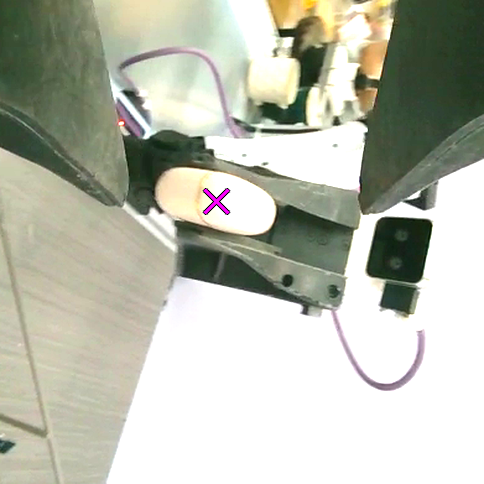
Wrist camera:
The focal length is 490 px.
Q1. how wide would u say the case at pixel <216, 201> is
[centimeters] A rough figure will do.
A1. 2 centimetres.

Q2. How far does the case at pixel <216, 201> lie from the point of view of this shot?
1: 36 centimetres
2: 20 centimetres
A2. 2

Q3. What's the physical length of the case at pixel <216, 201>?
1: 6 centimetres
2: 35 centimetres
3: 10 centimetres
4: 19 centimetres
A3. 1

